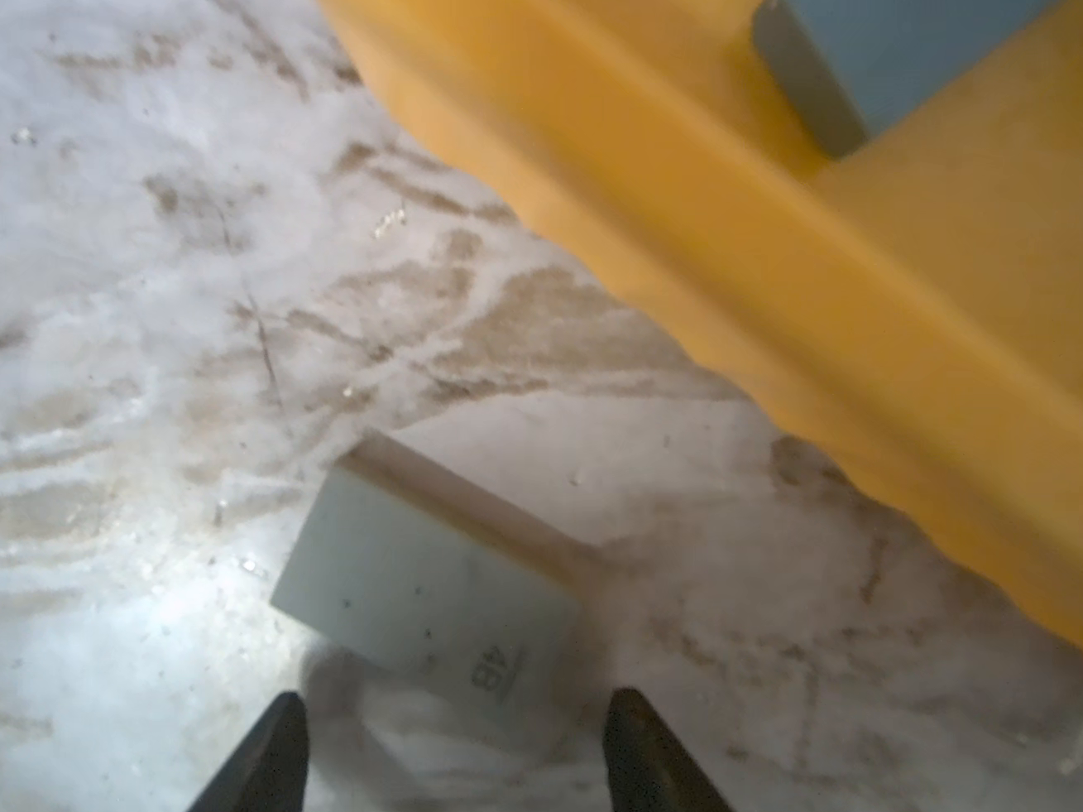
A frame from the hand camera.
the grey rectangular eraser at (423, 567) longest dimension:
44 mm
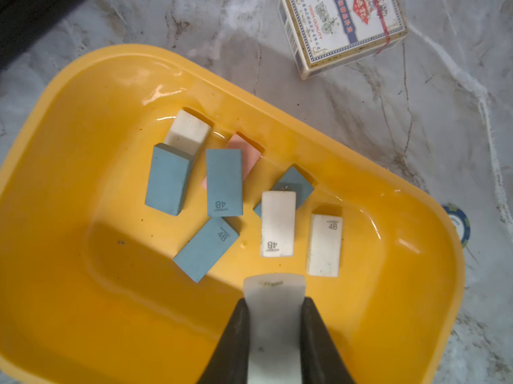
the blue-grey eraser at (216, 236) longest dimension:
44 mm
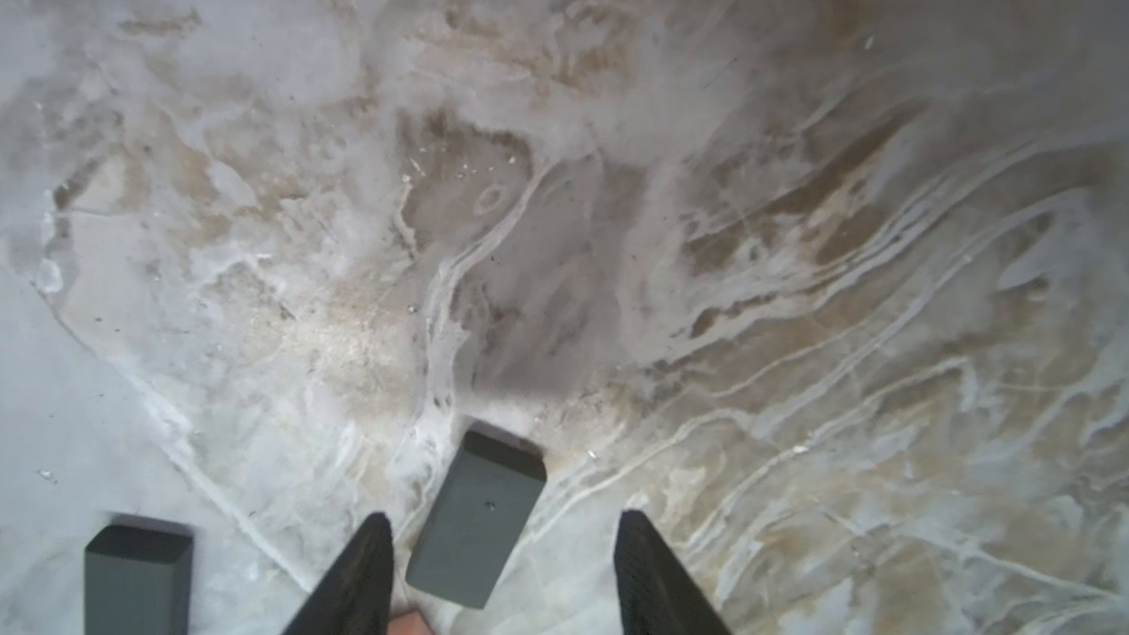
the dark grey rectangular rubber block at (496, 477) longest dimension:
46 mm
